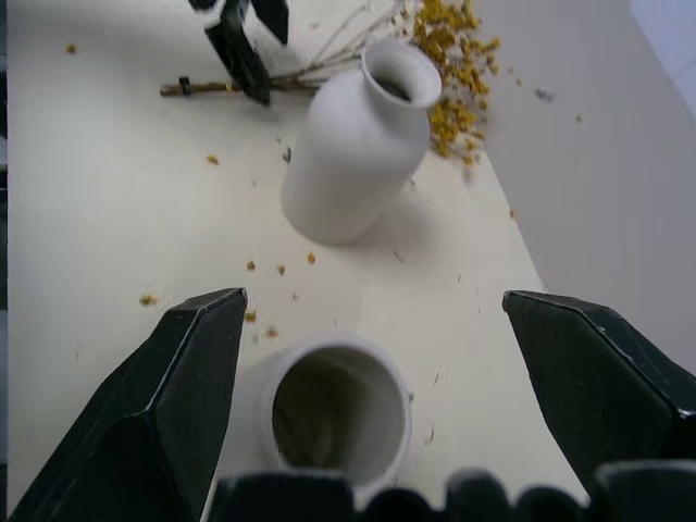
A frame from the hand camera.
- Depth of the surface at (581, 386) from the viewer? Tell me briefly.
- It's roughly 7.6 cm from the lens.
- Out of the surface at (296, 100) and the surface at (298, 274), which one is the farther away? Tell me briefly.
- My answer is the surface at (296, 100).
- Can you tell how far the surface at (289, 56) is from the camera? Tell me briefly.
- Roughly 38.3 cm from the viewpoint.
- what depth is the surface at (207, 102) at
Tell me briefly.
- Approximately 33.9 cm.
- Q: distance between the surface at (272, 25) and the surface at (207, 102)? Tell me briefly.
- They're about 8.1 cm apart.
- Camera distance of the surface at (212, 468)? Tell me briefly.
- Depth: 7.7 cm.
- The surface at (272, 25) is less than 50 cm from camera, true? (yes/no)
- yes
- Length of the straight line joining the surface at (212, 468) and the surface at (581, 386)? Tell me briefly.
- Approximately 6.8 cm.
